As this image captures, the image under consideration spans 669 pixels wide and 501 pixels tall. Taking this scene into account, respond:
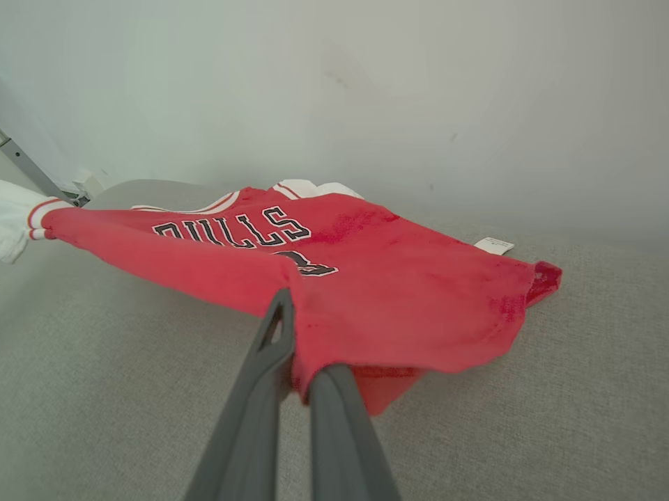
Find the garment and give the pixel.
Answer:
(385, 293)

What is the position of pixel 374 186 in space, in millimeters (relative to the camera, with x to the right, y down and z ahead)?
(68, -111, 604)

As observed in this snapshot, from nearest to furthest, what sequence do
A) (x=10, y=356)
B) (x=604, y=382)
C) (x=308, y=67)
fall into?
(x=604, y=382) < (x=10, y=356) < (x=308, y=67)

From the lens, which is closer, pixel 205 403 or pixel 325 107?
pixel 205 403

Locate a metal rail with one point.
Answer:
[15,149]

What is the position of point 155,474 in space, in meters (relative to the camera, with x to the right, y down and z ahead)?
(-0.136, 0.171, 0.245)

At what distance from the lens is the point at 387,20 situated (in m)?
0.399

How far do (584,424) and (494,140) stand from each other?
0.343 meters

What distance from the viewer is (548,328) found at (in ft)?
0.904

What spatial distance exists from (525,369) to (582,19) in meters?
0.326

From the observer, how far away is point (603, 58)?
13.70 inches

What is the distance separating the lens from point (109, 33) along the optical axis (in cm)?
56.0

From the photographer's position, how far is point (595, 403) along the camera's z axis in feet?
0.782

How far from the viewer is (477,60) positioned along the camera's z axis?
0.395 metres

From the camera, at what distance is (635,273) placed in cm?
30.5

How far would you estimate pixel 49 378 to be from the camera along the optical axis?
31.7 centimetres

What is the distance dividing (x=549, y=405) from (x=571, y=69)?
1.086ft

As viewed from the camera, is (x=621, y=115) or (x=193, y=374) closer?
(x=193, y=374)

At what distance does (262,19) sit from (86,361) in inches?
18.65
